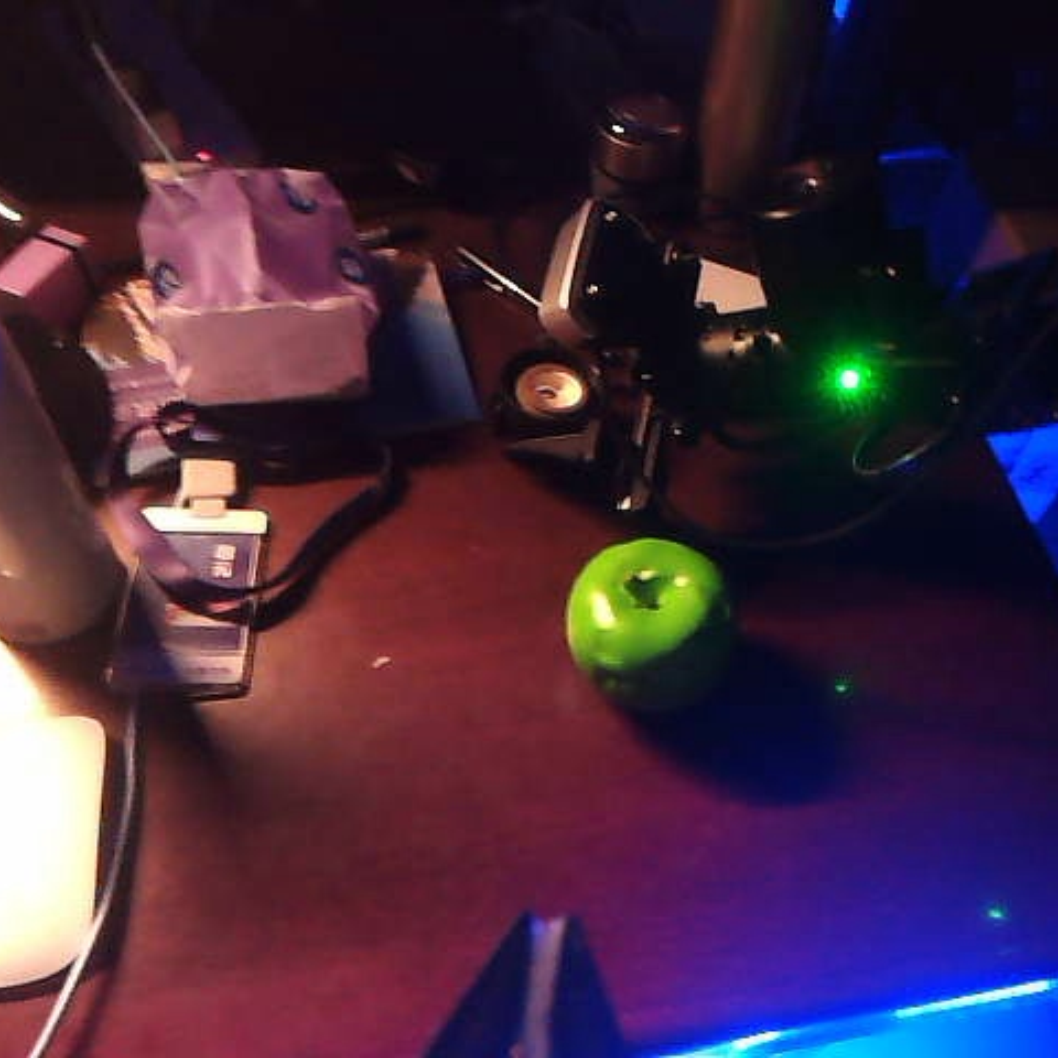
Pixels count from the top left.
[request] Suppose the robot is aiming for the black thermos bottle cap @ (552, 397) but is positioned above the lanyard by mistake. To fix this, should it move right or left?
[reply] right
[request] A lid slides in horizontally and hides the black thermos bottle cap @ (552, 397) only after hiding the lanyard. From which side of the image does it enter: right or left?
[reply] left
